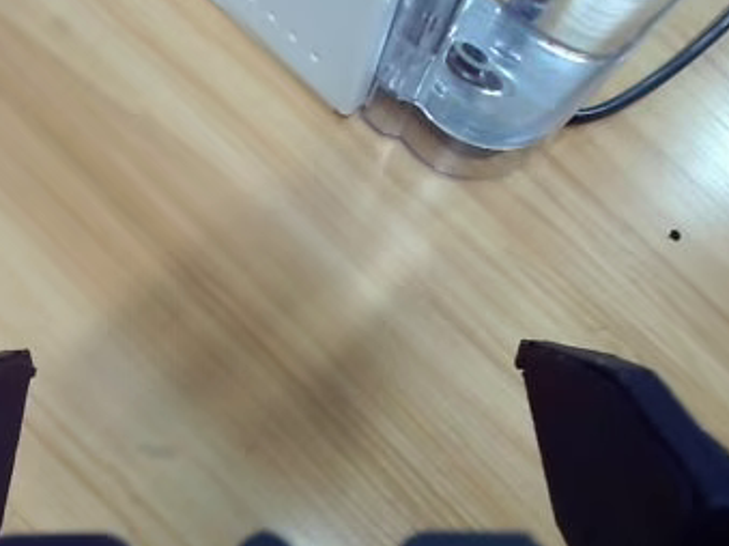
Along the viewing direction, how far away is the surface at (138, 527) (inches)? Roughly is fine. 9 in
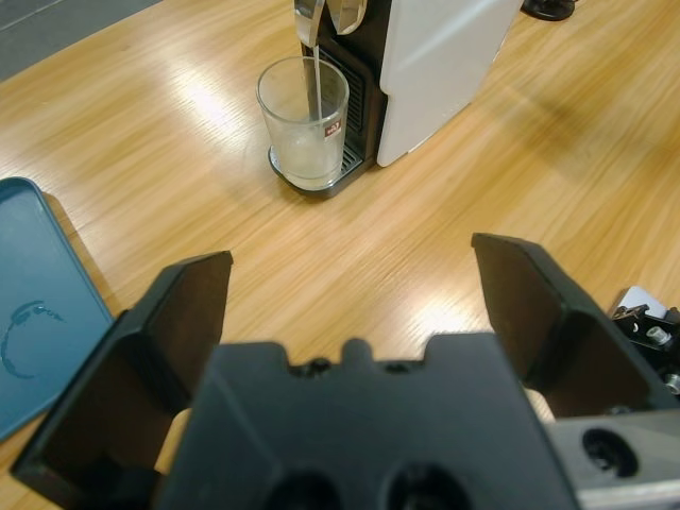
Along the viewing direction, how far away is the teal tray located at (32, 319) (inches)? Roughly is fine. 11 in
